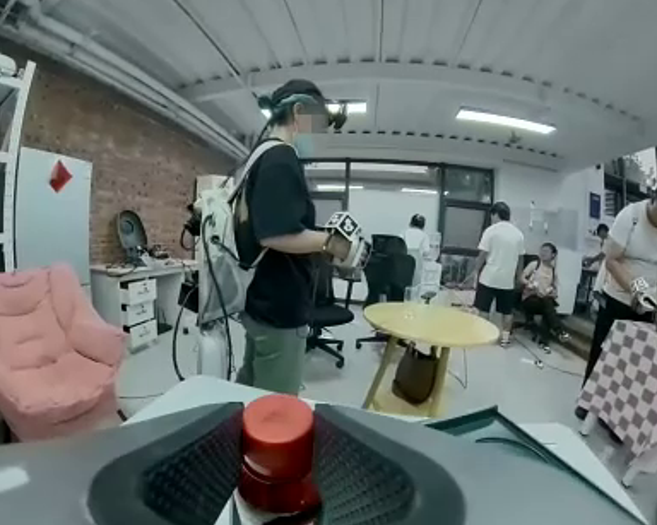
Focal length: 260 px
### Pick the nearer of the spot at pixel (365, 353) and the spot at pixel (449, 185).
1: the spot at pixel (449, 185)
2: the spot at pixel (365, 353)
2

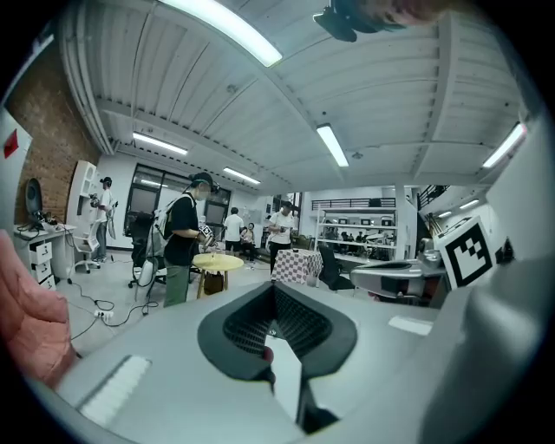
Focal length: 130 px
### Pick the nearer of the spot at pixel (293, 108) and the spot at pixel (161, 159).
1: the spot at pixel (293, 108)
2: the spot at pixel (161, 159)
1

